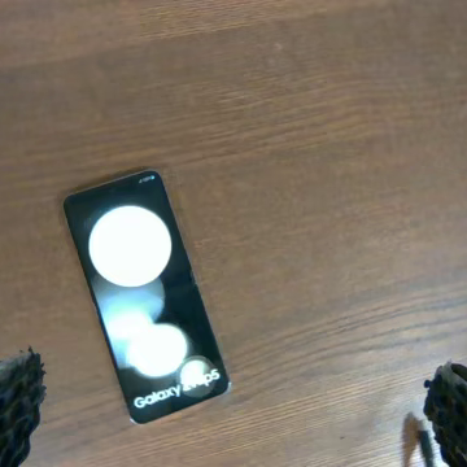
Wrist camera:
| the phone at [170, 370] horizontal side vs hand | Left. |
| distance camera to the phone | 0.288 meters. |
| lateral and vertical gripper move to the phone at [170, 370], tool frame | Left: 0.051 meters / down: 0.138 meters. |
